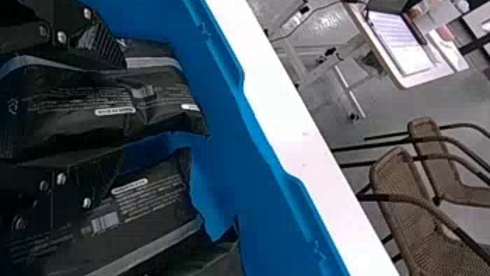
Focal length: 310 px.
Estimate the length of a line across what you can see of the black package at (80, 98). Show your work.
True size ≈ 11.1 cm
Endpoints: (0, 110), (187, 84)
Size in the image = √((187 − 0)² + (110 − 84)²) = 189 px
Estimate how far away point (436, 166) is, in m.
1.424
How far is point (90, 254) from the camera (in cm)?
15.6
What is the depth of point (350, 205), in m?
0.374
